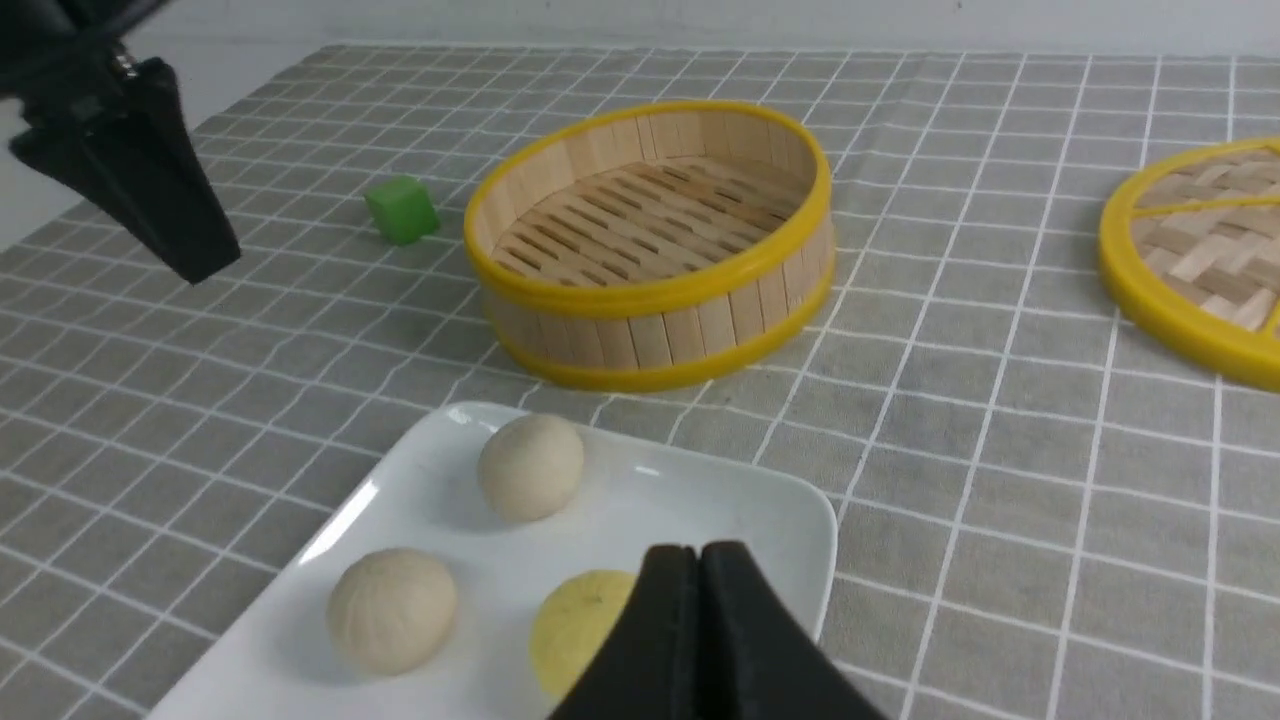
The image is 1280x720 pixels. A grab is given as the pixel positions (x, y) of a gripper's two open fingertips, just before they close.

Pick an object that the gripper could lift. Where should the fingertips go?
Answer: [[324, 683], [476, 571]]

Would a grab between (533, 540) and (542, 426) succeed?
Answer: Yes

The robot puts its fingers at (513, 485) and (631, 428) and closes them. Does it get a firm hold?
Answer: No

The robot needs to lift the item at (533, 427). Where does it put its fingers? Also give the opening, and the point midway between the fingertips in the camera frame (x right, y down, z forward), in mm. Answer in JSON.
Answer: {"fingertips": [[466, 511], [607, 448]], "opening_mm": 74, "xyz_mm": [-59, 50, 441]}

